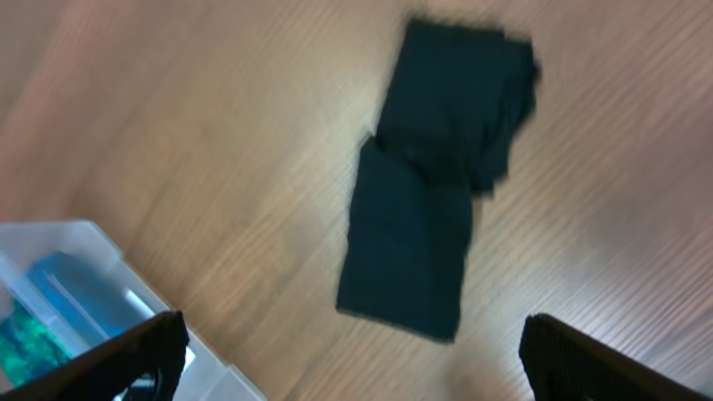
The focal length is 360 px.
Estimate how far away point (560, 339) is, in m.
0.077
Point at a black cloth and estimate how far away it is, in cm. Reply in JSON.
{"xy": [459, 104], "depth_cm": 31.9}
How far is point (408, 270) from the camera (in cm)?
36.7
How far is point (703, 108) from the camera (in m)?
0.308
